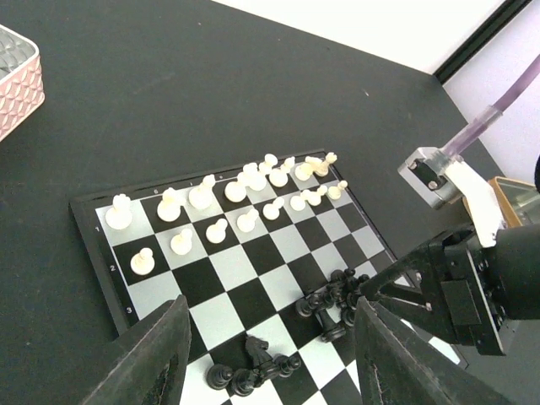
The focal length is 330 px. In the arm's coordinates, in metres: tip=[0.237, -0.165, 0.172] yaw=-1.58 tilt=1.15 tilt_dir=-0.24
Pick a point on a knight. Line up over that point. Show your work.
Knight: pixel (257, 363)
Spot straight below the gripper: (159, 391)
Gap right in the picture ≈ 0.058 m
Gap up in the picture ≈ 0.019 m
Picture right, in the arm's axes = (cos(yaw), sin(yaw)) = (cos(-1.58), sin(-1.58)) = (-0.009, -1.000)
Picture up, in the arm's axes = (-sin(yaw), cos(yaw)) = (1.000, -0.009)
Move = gap right * picture right + gap up * picture up = 0.058 * (-0.009, -1.000) + 0.019 * (1.000, -0.009) = (0.018, -0.058) m
Target = tip + move = (0.237, -0.165) + (0.018, -0.058) = (0.255, -0.223) m
Length of the move = sqrt(0.018^2 + (-0.058)^2) = 0.061 m
Lined up already (within 0.02 m)? 0.061 >= 0.02, so no
